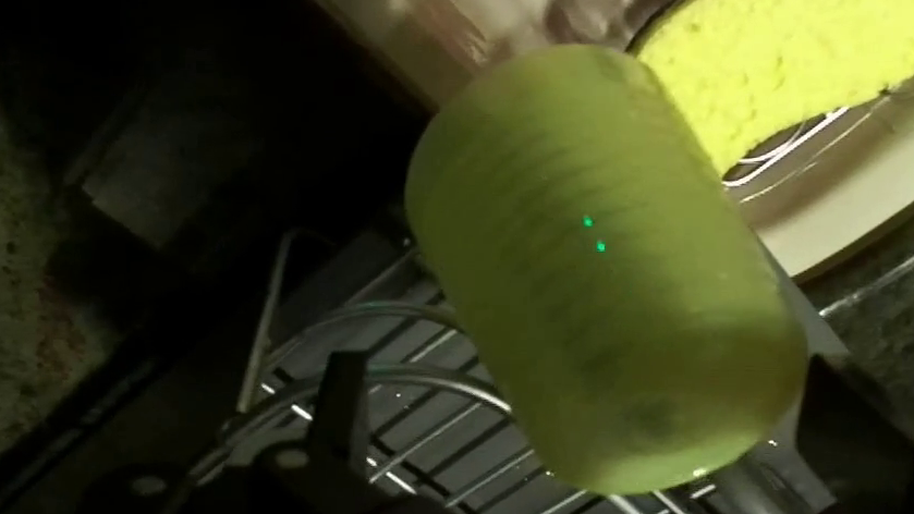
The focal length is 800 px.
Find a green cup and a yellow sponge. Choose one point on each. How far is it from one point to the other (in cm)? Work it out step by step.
Green cup: pixel (609, 276), depth ≈ 15.3 cm
Yellow sponge: pixel (804, 35), depth ≈ 31.2 cm
Gap in the image plane ≈ 14.9 cm
Depth gap = 31.2 − 15.3 = 15.9 cm
Straight-line distance = √(gap in the image plane² + depth gap²) = √(14.9² + 15.9²) = 21.8 cm
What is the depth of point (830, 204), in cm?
34.0
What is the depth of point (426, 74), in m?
0.281
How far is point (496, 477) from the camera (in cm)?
31.7
